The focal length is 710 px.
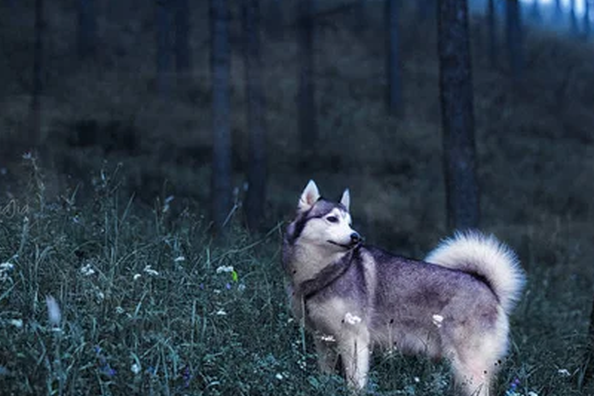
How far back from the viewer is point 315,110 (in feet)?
74.7

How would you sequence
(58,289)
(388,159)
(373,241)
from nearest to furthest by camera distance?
(58,289), (373,241), (388,159)

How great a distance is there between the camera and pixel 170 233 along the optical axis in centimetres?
741

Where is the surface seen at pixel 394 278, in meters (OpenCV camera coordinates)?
(0.90, 0.74, 6.52)

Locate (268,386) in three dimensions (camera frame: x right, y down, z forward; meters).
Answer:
(-0.21, 1.37, 5.25)

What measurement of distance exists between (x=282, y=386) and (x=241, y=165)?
13.7 m

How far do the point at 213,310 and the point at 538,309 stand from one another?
18.9ft

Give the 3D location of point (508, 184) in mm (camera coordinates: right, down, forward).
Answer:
(5877, -367, 19408)

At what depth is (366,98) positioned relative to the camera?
26.9m

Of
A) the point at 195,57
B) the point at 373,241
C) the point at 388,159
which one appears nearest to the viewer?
the point at 373,241

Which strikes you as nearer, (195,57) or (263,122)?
(263,122)

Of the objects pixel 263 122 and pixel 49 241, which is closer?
pixel 49 241

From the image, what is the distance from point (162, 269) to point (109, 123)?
14253 mm

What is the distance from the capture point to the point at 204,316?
19.2 feet

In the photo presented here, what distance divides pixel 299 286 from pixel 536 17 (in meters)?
51.5

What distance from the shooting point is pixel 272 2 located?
114 feet

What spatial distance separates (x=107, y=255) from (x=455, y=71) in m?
6.21

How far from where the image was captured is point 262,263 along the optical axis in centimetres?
762

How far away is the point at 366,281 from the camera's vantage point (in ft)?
21.2

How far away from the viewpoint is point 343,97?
87.5 feet

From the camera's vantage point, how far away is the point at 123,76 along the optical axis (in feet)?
85.7

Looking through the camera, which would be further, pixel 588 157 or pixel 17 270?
pixel 588 157

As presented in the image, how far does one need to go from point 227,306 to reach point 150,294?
714 millimetres
